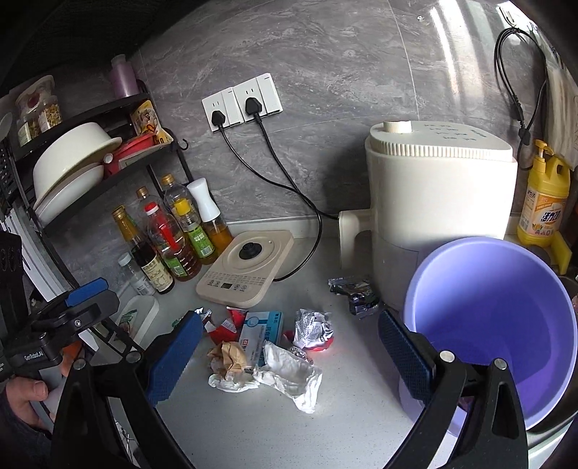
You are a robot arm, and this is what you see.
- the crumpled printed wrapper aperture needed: 54 millimeters
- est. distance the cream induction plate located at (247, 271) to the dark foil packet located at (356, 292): 233 millimeters
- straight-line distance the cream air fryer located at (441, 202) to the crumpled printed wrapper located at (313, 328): 220 millimeters
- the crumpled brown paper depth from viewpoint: 271 millimeters
